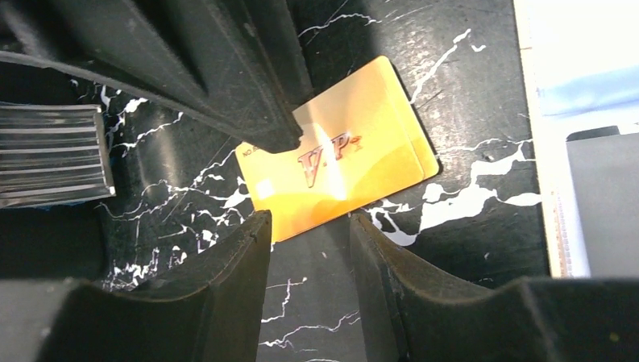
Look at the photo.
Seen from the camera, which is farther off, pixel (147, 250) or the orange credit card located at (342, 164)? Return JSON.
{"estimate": "pixel (147, 250)"}
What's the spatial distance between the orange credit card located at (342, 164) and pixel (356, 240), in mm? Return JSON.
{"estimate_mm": 41}
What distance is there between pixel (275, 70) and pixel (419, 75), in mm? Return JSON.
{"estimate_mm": 63}
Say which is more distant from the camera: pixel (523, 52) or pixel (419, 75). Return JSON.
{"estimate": "pixel (419, 75)"}
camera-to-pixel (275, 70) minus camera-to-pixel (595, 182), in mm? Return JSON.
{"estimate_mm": 45}
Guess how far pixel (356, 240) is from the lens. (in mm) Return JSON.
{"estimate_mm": 129}
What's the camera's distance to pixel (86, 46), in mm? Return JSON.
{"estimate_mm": 110}
